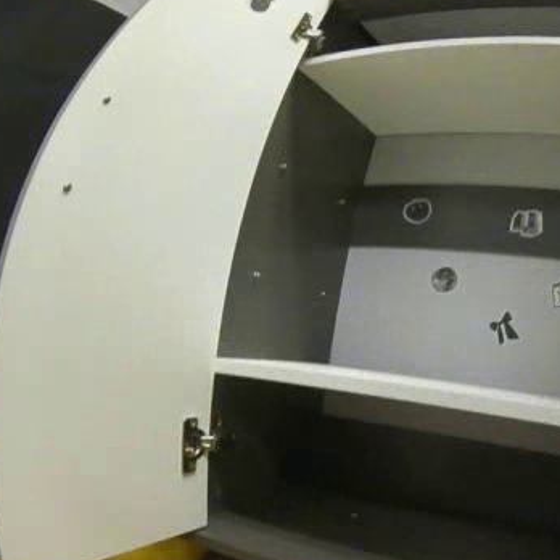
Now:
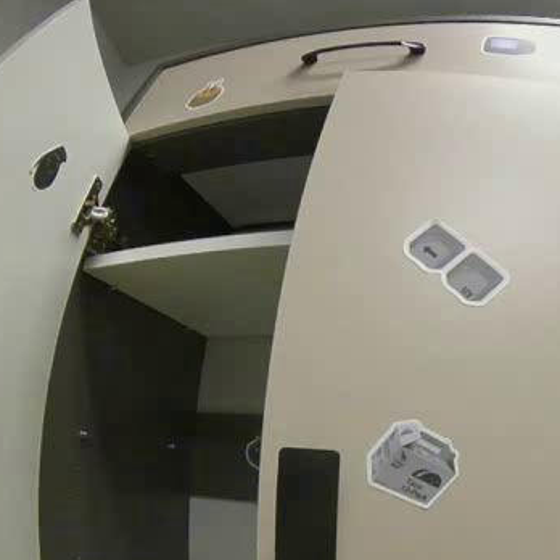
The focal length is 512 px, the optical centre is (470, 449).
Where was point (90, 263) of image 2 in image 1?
[306, 61]
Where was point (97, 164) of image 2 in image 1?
[304, 6]
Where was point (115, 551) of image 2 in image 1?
[289, 270]
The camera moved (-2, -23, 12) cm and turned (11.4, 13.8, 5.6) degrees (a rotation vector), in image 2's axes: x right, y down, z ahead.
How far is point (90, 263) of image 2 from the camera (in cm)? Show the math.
Match in image 1: (306, 61)
Lens distortion: too large to triangulate
Depth ≈ 34.2 cm
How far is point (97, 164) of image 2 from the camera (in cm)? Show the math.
Match in image 1: (304, 6)
Lens distortion: too large to triangulate
Depth ≈ 29.9 cm
